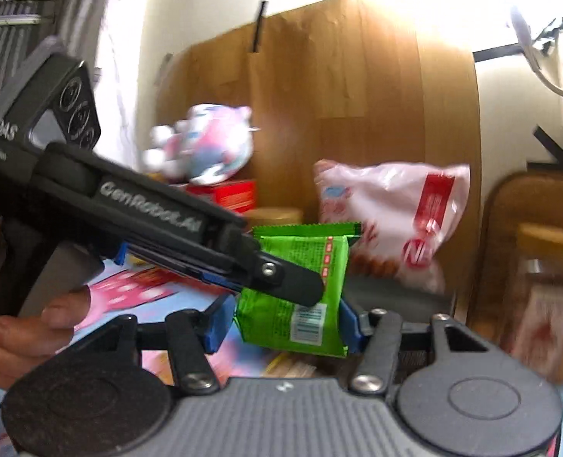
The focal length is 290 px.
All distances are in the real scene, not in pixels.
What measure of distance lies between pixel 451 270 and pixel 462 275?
0.021 metres

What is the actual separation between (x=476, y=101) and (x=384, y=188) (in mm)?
198

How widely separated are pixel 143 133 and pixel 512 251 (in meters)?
0.941

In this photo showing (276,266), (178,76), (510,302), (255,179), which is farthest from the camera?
(178,76)

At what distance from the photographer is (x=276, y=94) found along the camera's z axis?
1.627ft

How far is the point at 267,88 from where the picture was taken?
503 millimetres

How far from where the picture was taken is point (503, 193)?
0.308 metres

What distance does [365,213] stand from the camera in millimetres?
382

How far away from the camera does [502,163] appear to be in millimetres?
310

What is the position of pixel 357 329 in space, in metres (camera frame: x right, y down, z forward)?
(0.027, 0.035, 0.094)

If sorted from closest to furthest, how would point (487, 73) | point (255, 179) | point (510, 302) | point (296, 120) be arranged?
point (510, 302)
point (487, 73)
point (296, 120)
point (255, 179)

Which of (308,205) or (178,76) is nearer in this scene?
(308,205)

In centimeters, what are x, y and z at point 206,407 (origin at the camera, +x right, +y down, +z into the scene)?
(-1.5, 3.6, 4.8)

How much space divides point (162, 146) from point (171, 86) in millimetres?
250

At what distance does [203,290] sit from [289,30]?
517 mm

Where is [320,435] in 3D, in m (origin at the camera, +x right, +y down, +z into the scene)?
(0.007, 0.037, 0.041)

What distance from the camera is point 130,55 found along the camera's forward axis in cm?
70.7

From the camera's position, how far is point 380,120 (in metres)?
0.398

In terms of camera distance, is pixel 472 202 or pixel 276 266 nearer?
pixel 276 266

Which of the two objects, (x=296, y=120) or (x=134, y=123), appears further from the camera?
(x=134, y=123)

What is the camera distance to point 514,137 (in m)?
0.290

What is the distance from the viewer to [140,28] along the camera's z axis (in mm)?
702

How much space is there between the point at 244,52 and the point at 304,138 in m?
0.242
